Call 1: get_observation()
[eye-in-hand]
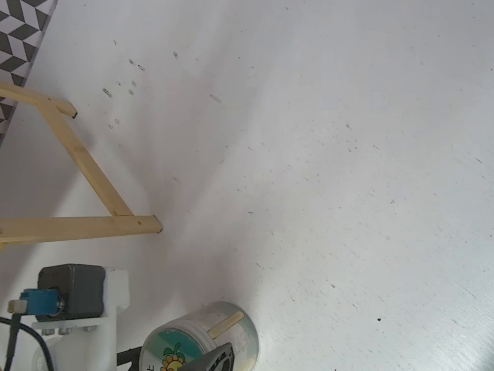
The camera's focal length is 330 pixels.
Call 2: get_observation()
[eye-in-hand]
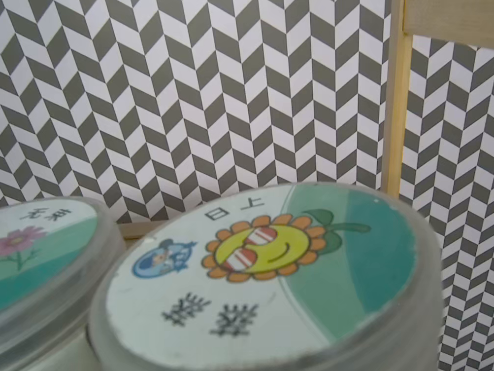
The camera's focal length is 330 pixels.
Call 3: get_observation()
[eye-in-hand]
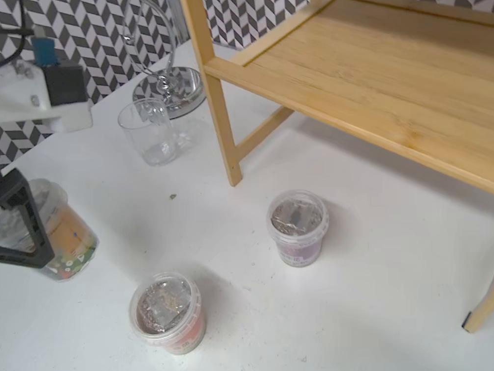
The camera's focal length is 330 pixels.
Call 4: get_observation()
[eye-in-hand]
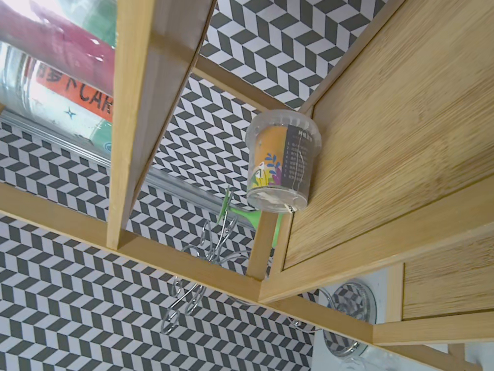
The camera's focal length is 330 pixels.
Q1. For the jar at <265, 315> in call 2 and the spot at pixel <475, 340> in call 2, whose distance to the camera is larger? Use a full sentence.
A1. Between the spot at pixel <475, 340> in call 2 and the jar at <265, 315> in call 2, the one that lies farther from the camera is the spot at pixel <475, 340> in call 2.

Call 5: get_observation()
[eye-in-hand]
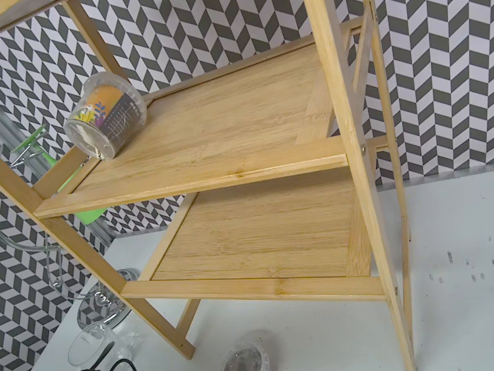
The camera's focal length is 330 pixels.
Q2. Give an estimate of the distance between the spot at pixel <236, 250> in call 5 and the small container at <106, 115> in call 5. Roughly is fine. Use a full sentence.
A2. In the real scene, the spot at pixel <236, 250> in call 5 and the small container at <106, 115> in call 5 are separated by 196 mm, point to point.

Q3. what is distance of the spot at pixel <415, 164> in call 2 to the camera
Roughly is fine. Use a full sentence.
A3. Relative to the camera, the spot at pixel <415, 164> in call 2 sits at a depth of 431 mm.

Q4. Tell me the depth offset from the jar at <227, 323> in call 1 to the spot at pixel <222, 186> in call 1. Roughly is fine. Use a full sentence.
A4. Measured from the camera, the spot at pixel <222, 186> in call 1 sits behind the jar at <227, 323> in call 1 by 55 mm.

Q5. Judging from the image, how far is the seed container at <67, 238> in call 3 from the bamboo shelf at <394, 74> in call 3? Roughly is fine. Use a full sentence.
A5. The estimated distance from the bamboo shelf at <394, 74> in call 3 to the seed container at <67, 238> in call 3 is 340 mm.

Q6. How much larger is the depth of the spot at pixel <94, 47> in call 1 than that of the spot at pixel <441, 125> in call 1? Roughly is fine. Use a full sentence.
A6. From the viewpoint, the spot at pixel <94, 47> in call 1 is farther than the spot at pixel <441, 125> in call 1 by approximately 169 mm.

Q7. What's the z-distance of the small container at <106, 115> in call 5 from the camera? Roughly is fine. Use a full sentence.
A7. The range from the camera to the small container at <106, 115> in call 5 is 358 mm.

